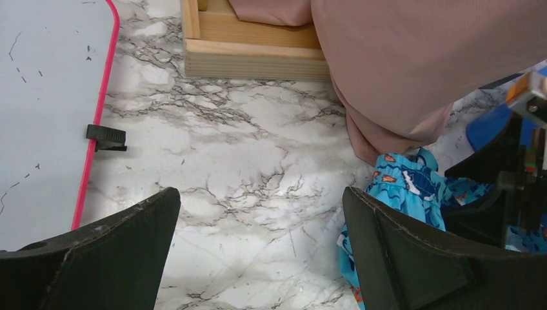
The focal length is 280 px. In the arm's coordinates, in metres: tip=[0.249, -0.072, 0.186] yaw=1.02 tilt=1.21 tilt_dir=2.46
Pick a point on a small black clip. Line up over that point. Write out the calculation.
Small black clip: pixel (109, 137)
Spot straight below the gripper: (218, 223)
Gap right in the picture ≈ -0.111 m
Gap up in the picture ≈ 0.072 m
Picture right, in the arm's axes = (cos(yaw), sin(yaw)) = (cos(1.02), sin(1.02)) = (0.523, 0.852)
Picture up, in the arm's axes = (-sin(yaw), cos(yaw)) = (-0.852, 0.523)
Move = gap right · picture right + gap up · picture up = -0.111 · (0.523, 0.852) + 0.072 · (-0.852, 0.523) = (-0.119, -0.057) m
Target = tip + move = (0.249, -0.072) + (-0.119, -0.057) = (0.130, -0.129) m
Distance to move = √((-0.119)² + (-0.057)²) = 0.132 m
Lined up before the move (within 0.02 m)? 0.132 ≥ 0.02, so no
